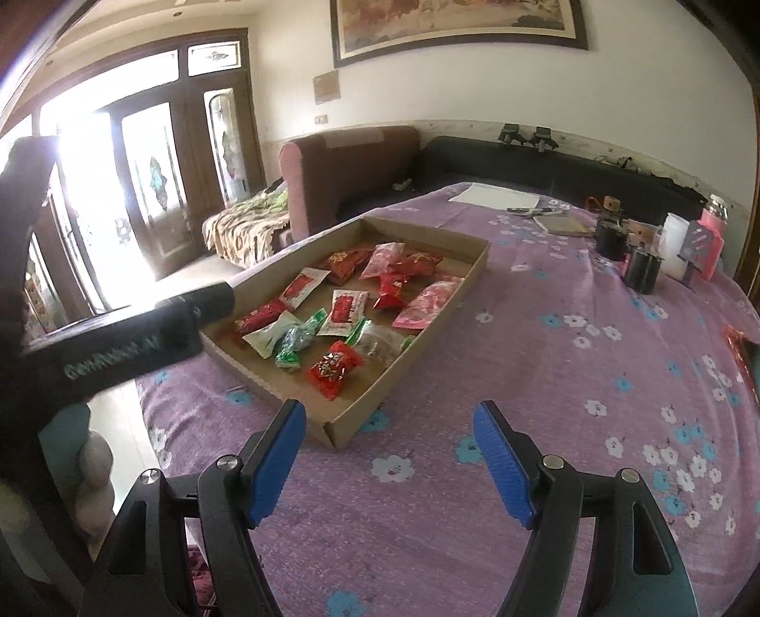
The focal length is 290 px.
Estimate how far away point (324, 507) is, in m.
0.14
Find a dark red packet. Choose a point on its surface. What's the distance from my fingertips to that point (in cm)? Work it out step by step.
Where the fingertips would meet: pixel (390, 407), depth ≈ 12.9 cm
Dark red packet: pixel (328, 373), depth ≈ 21.9 cm
Ahead = object depth - fingertip depth = 21.9 - 12.9 = 9.0 cm
Right of the fingertips ≈ -4.6 cm
Down from the fingertips ≈ -0.1 cm
Total distance = sqrt(ahead^2 + right^2 + down^2) = sqrt(9.0^2 + (-4.6)^2 + (-0.1)^2) = 10.1 cm
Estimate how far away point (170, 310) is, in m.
0.08
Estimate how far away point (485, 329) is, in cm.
26.9
